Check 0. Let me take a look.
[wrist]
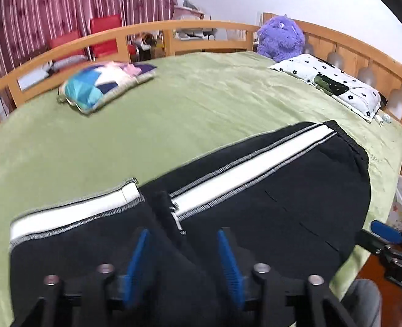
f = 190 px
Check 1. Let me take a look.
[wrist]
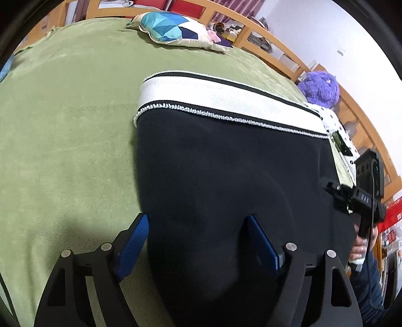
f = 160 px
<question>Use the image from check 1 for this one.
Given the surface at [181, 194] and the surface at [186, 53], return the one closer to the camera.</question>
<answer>Comparing the surface at [181, 194] with the surface at [186, 53], the nearer to the camera is the surface at [181, 194].</answer>
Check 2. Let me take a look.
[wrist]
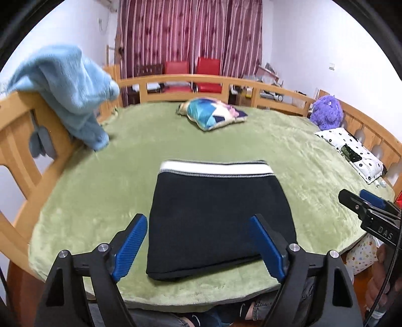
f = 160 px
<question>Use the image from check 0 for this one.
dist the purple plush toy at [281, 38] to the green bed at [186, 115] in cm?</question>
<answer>As the crow flies, the purple plush toy at [281, 38] to the green bed at [186, 115] is 109.0 cm.</answer>
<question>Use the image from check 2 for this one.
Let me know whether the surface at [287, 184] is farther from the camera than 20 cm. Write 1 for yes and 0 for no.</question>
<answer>1</answer>
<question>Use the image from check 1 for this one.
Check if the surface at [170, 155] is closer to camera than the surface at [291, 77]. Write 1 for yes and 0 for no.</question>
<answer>1</answer>
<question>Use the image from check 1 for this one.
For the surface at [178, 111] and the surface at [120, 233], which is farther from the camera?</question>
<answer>When the surface at [178, 111] and the surface at [120, 233] are compared by camera distance, the farther is the surface at [178, 111].</answer>
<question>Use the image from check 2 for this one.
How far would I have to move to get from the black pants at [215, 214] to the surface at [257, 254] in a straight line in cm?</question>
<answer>The vector from the black pants at [215, 214] to the surface at [257, 254] has a length of 12.5 cm.</answer>
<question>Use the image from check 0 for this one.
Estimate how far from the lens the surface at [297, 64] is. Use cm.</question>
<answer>The scene depth at the surface at [297, 64] is 91.0 cm.</answer>
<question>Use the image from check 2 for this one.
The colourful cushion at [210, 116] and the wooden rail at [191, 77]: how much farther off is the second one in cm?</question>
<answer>Subtracting the depth of the colourful cushion at [210, 116] from that of the wooden rail at [191, 77] gives 23.8 cm.</answer>
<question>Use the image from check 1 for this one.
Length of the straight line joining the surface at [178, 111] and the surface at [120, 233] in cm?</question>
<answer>The distance separating the surface at [178, 111] and the surface at [120, 233] is roughly 10.6 cm.</answer>
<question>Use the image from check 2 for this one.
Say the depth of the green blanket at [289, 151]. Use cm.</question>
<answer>The camera is separated from the green blanket at [289, 151] by 69.2 cm.</answer>
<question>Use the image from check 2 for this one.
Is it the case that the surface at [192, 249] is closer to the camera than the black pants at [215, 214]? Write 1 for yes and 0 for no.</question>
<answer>1</answer>
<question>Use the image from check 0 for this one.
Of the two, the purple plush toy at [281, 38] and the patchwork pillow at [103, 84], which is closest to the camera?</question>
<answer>Of the purple plush toy at [281, 38] and the patchwork pillow at [103, 84], nearest the camera position is the patchwork pillow.</answer>
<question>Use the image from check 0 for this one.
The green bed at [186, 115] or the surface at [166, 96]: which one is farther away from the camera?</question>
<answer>Between the green bed at [186, 115] and the surface at [166, 96], the one lying at greater depth is the surface at [166, 96].</answer>
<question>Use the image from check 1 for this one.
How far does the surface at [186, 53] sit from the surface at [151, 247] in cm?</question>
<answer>Going straight from the surface at [151, 247] to the surface at [186, 53] covers 47.3 cm.</answer>
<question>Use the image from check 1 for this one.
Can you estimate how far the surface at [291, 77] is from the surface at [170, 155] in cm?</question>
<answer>Taking depth into account, the surface at [170, 155] and the surface at [291, 77] are 148.5 cm apart.</answer>
